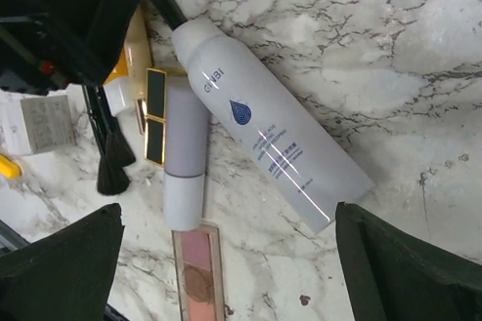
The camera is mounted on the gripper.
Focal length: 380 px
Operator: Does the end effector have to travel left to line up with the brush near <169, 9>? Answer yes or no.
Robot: yes
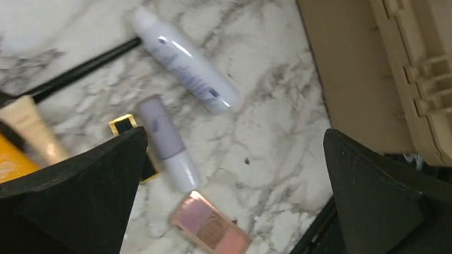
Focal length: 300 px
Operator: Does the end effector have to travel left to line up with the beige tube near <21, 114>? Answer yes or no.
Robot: yes
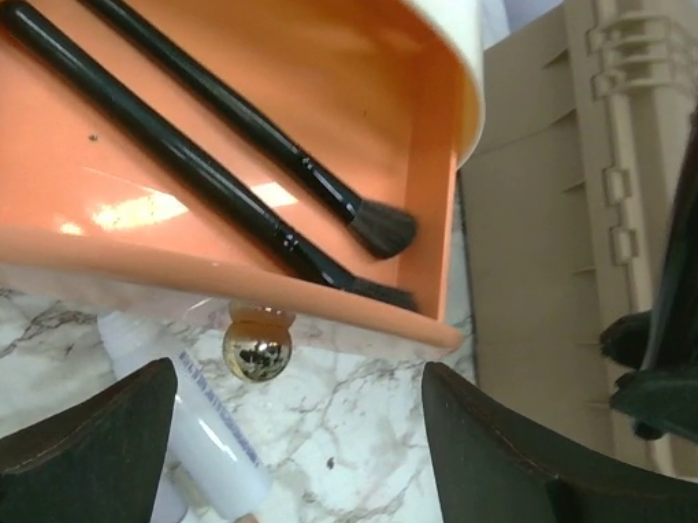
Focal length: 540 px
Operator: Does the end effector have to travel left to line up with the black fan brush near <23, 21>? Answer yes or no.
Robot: yes
